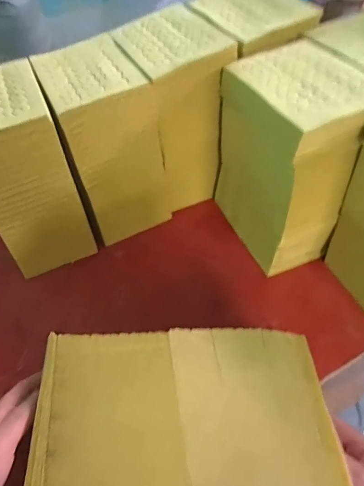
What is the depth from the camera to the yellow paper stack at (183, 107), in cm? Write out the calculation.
Edges: (149, 14), (211, 197)
True size across the view ~ 30.1 cm
Apparent size = sqrt((211 - 149)**2 + (197 - 14)**2) = 193 px
Focal length ~ 360 px
Depth = focal length * true size / apparent size = 360 * 30.1 / 193 = 56.1 cm
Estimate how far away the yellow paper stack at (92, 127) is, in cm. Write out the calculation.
Edges: (80, 41), (154, 226)
True size across the view ~ 31.2 cm
Apparent size = sqrt((154 - 80)**2 + (226 - 41)**2) = 199 px
Depth = focal length * true size / apparent size = 360 * 31.2 / 199 = 56.4 cm
